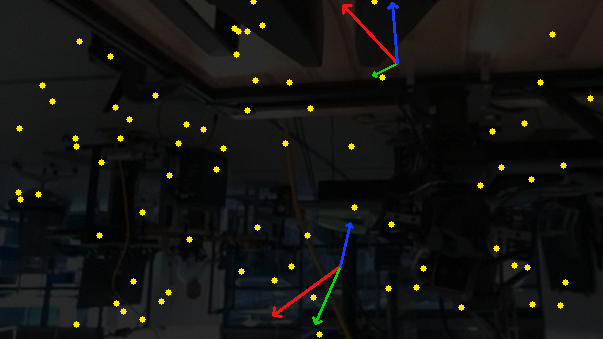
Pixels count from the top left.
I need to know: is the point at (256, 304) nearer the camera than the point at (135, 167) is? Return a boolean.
False
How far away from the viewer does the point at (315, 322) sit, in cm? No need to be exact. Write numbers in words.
Five hundred eighty-five centimetres
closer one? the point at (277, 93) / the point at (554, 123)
The point at (277, 93)
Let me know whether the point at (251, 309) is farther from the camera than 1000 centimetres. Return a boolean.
False
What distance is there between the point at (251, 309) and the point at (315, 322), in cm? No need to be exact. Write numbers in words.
Seventy-two centimetres
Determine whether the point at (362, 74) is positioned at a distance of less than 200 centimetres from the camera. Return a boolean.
True
